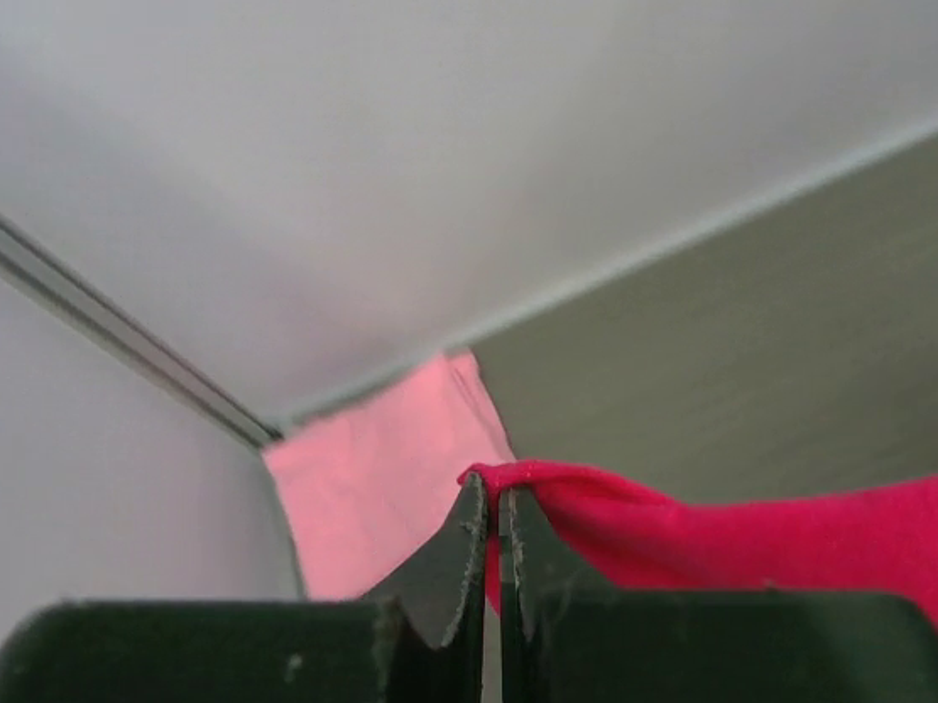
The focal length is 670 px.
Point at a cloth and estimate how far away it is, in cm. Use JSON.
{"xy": [364, 477], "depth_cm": 70.2}
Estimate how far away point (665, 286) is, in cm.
74.5
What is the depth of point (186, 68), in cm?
47.8
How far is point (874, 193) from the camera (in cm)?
72.9
